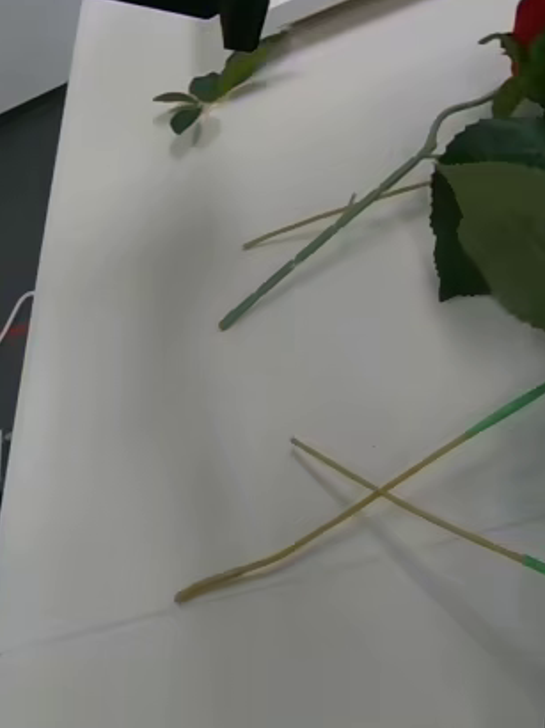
Prompt: Depth order question: does pixel [311, 599] come after pixel [25, 247] going away from the camera?
Options: Yes | No
Response: No

Prompt: Let me know whether pixel [29, 604] is farther from the camera than 40 in.
Options: No | Yes
Response: No

Prompt: In this picture, how far from the camera is pixel [206, 714]?
Options: 12.3 in | 24.0 in
Response: 12.3 in

Prompt: distance pixel [384, 524] and pixel [29, 604]
Options: 3.5 in | 1.6 in | 7.8 in
Response: 7.8 in

